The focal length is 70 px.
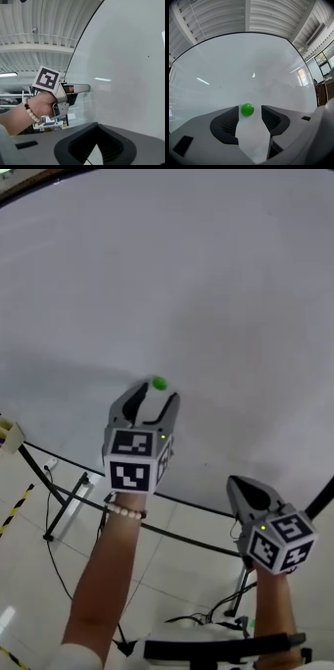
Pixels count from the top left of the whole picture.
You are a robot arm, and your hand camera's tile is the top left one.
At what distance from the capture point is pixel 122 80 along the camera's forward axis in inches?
5.74

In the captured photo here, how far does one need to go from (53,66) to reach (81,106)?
9.316 ft

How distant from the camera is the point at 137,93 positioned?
10.8cm

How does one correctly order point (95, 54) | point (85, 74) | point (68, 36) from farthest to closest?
1. point (68, 36)
2. point (85, 74)
3. point (95, 54)

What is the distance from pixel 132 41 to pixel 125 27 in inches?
2.16

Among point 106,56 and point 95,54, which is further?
point 95,54

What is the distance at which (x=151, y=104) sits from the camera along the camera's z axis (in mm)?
79

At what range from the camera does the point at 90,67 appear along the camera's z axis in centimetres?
30.6

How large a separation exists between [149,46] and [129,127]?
0.594 feet

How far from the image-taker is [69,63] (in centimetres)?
77.1

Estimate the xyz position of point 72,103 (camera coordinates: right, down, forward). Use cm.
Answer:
(-4.6, 8.8, 28.8)

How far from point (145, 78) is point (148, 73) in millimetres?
11

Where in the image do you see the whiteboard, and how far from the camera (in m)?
(160, 72), 0.067 m

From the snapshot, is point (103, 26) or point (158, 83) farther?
point (103, 26)

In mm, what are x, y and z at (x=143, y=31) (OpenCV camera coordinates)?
(121, -113, 90)

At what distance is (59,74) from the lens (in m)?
0.208

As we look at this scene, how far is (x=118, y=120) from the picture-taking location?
0.476 ft

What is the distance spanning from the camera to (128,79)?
129 millimetres
